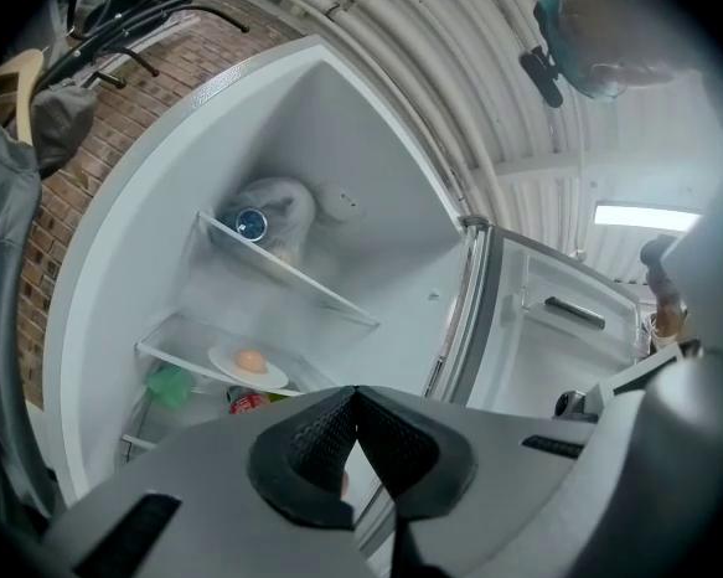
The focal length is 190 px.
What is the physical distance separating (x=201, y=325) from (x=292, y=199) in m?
0.41

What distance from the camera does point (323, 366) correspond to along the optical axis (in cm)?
51.4

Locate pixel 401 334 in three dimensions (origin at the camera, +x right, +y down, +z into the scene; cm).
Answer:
(8.6, 9.7, 39.2)

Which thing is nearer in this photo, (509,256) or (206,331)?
(509,256)

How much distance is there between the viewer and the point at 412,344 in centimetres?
36.4

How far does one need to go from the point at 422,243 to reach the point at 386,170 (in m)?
0.20

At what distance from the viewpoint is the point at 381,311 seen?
0.46m

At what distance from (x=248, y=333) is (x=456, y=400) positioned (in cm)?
54.6

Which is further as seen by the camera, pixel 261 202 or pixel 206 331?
pixel 206 331

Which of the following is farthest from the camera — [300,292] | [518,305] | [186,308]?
[300,292]

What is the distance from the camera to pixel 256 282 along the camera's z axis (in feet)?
1.67

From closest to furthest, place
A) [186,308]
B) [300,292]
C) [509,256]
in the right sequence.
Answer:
[509,256], [186,308], [300,292]

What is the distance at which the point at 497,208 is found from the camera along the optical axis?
1352 millimetres

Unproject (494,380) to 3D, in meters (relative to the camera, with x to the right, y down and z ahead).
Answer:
(0.209, 0.142, 0.241)

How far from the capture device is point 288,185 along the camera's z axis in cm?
33.3

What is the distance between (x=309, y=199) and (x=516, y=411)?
0.56 m

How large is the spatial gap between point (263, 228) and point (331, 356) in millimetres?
376

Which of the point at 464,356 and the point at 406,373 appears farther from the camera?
the point at 406,373

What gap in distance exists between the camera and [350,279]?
0.62 metres

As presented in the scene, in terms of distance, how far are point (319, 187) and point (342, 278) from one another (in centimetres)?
32.5

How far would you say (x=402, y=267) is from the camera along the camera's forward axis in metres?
0.48

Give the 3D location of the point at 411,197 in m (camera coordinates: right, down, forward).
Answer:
(0.096, -0.177, 0.339)

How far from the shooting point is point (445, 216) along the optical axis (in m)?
0.35
